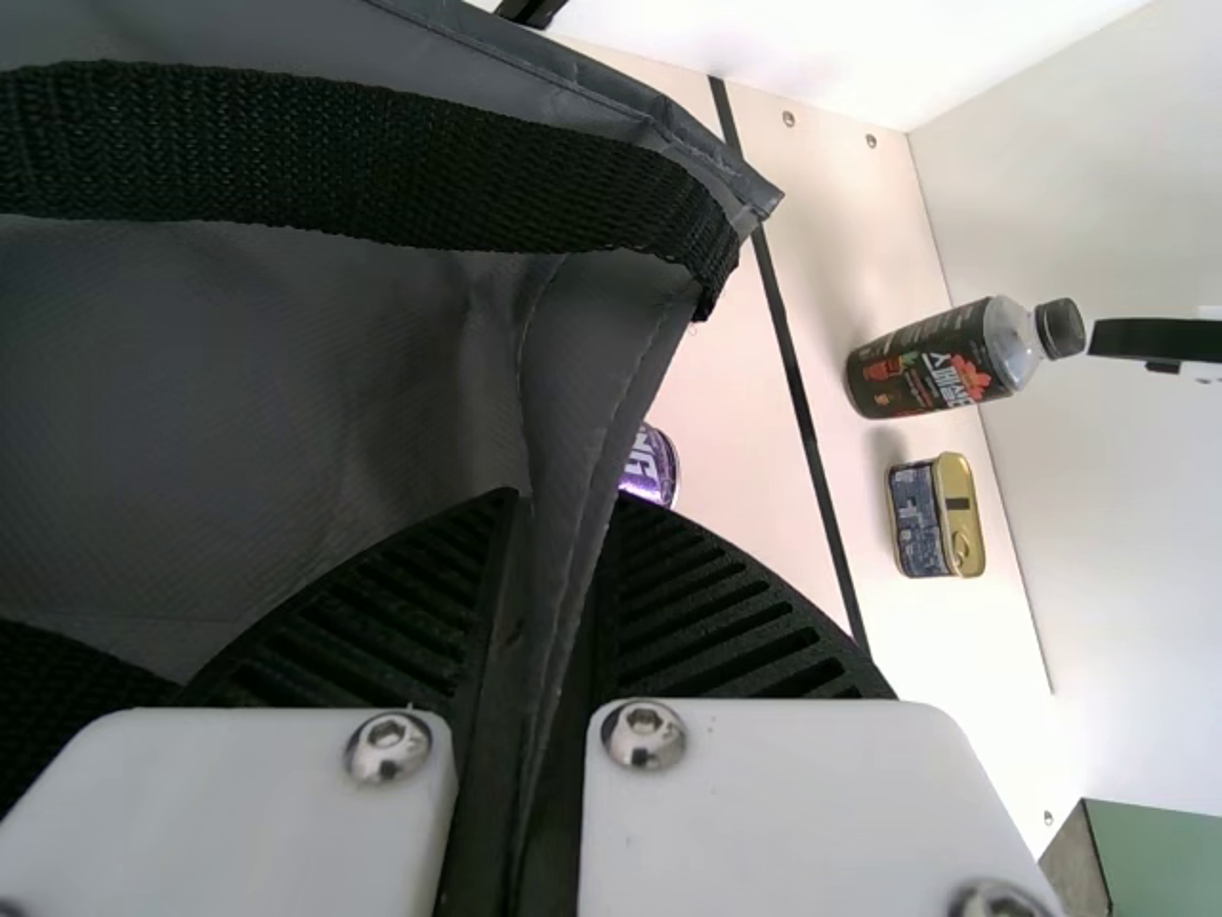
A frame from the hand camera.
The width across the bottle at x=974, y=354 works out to 68mm.
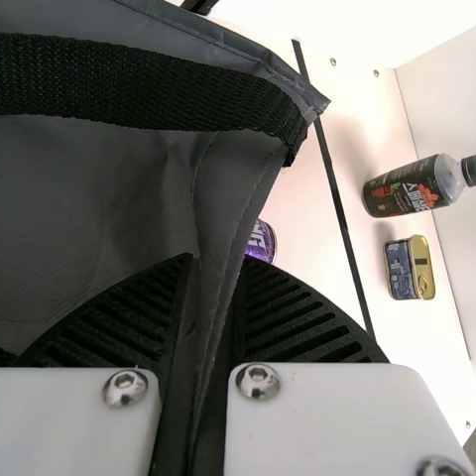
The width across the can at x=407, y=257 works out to 65mm.
